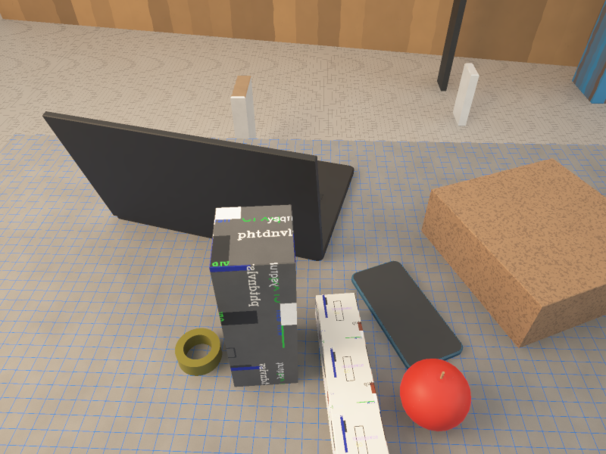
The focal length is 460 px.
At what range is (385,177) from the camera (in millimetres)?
782

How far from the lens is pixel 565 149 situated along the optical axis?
2.766 feet

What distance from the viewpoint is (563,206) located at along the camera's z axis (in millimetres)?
602

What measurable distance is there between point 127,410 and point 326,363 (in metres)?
0.216

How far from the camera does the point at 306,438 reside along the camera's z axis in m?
0.464

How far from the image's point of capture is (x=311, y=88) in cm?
275.6

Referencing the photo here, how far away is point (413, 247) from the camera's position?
2.168ft

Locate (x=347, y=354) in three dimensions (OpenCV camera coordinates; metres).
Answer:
(0.047, 0.136, 0.489)

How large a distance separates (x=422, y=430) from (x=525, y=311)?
6.86 inches

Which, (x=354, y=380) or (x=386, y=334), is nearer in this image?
(x=354, y=380)

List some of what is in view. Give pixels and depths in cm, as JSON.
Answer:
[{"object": "box", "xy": [526, 247], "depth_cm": 54.8}, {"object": "phone", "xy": [405, 314], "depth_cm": 56.5}, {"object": "laptop", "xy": [202, 178], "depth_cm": 54.9}]

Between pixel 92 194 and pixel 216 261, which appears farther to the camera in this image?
pixel 92 194

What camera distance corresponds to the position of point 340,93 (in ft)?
8.901

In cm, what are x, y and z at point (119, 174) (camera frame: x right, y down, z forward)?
(-23.7, -6.8, 59.4)

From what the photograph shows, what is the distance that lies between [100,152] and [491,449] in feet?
1.791

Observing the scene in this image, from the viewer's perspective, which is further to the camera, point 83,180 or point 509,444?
point 83,180

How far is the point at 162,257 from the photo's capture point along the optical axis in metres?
0.647

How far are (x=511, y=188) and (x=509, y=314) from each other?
0.187 metres
